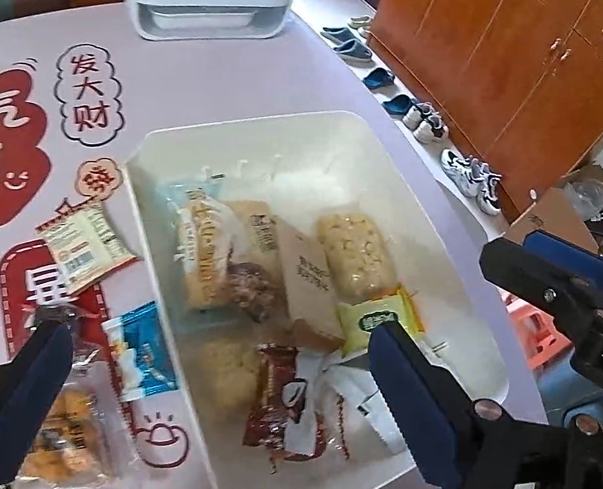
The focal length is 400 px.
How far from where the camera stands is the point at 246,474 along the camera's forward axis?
26.8cm

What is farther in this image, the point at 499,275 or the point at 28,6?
the point at 28,6

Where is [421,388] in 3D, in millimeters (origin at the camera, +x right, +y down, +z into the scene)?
(29, 34, 87)

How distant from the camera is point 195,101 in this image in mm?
458

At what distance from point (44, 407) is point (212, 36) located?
1.916 feet

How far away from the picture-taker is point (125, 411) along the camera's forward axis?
0.872 ft

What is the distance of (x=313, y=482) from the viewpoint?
27.8 cm

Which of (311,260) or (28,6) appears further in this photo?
(28,6)

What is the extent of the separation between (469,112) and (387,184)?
1621mm

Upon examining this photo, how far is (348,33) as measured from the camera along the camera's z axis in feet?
6.708

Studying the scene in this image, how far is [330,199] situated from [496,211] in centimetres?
149.1

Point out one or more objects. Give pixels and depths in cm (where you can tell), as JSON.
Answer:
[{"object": "red-brown wrapper", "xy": [277, 400], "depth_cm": 26.5}, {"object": "white bin", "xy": [407, 180]}, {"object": "orange snack pack", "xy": [70, 433], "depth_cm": 21.1}, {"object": "blue packet", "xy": [147, 355], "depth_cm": 26.8}, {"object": "cream packet", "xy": [86, 248], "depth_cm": 30.5}]

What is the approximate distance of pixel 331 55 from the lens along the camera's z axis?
60.6cm

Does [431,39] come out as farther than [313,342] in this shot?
Yes

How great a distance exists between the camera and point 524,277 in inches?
5.50

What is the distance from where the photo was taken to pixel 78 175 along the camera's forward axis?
354 millimetres

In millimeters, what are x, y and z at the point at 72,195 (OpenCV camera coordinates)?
(-222, -47, 341)

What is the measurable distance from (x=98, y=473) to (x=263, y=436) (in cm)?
12.8
